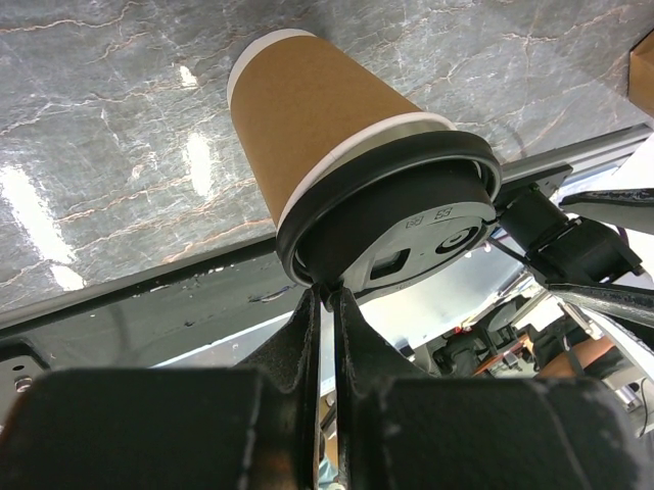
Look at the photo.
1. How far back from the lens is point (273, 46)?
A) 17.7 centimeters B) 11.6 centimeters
A
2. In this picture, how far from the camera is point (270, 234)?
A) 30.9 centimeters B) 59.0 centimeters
A
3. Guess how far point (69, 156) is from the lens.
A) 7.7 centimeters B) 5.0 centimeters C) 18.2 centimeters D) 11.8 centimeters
C
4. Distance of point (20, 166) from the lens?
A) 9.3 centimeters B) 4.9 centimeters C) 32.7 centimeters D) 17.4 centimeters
D
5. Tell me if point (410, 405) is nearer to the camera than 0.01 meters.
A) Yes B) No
B
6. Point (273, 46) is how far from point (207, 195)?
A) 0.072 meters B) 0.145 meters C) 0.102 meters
C
